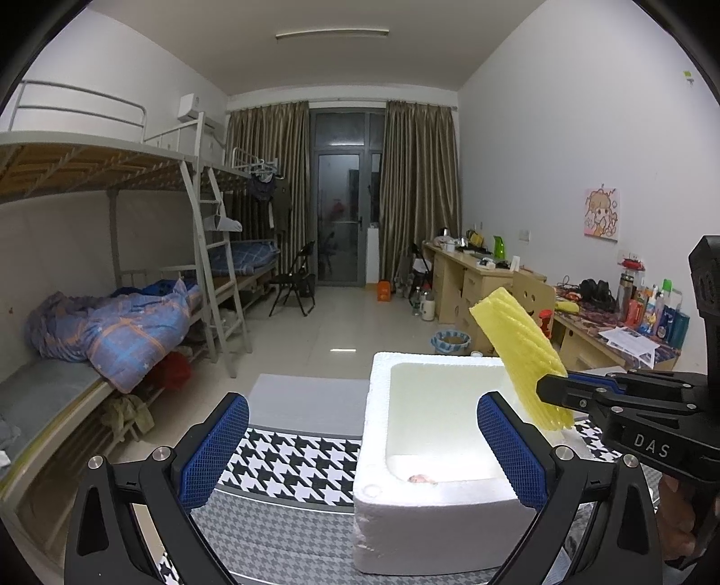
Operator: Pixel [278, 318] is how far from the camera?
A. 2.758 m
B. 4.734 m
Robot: A
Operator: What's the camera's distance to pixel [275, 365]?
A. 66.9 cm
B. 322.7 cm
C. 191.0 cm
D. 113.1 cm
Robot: C
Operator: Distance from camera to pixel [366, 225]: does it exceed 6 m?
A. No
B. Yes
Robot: A
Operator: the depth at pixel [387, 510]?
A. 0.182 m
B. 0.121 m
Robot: B
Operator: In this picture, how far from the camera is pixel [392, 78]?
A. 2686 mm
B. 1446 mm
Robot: A
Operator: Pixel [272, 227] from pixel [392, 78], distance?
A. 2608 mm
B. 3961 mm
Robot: A
